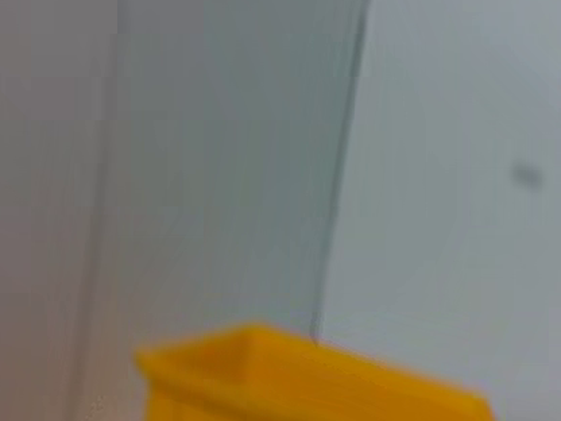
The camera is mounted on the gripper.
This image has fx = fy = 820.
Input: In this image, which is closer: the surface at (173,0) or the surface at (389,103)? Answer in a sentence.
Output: That's the surface at (173,0).
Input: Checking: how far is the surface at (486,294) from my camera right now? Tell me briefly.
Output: Around 854 mm.
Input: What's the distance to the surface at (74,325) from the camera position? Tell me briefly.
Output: About 545 mm.
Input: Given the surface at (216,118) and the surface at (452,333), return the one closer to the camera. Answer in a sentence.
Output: Pretty sure it's the surface at (216,118).
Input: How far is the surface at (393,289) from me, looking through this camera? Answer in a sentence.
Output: I'd say 895 mm.
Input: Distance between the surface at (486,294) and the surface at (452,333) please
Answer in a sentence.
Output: It's about 56 mm.
